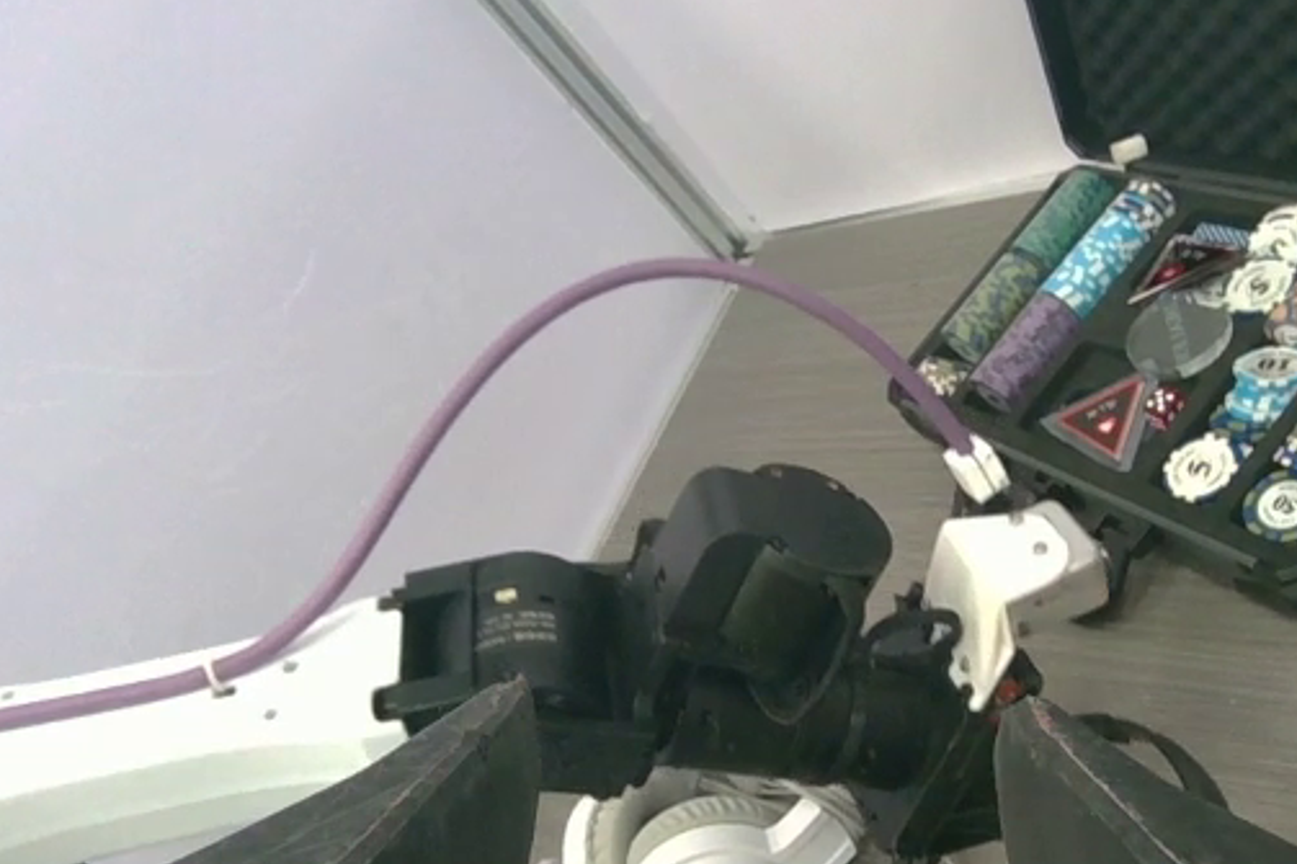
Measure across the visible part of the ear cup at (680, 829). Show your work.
Real span ≈ 7.6 cm
Edges: (627, 850), (758, 801)
Span in the image = √((758 - 627)² + (850 - 801)²) = 140 px
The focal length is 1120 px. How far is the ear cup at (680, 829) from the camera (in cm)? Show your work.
Depth = focal length × real span / span in the image = 1120 × 7.6 / 140 = 60.8 cm
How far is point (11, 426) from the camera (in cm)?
71.4
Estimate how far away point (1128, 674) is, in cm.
59.7
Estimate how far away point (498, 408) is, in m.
0.973
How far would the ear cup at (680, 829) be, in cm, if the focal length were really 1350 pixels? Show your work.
Depth = focal length × real span / span in the image = 1350 × 7.6 / 140 = 73.3 cm
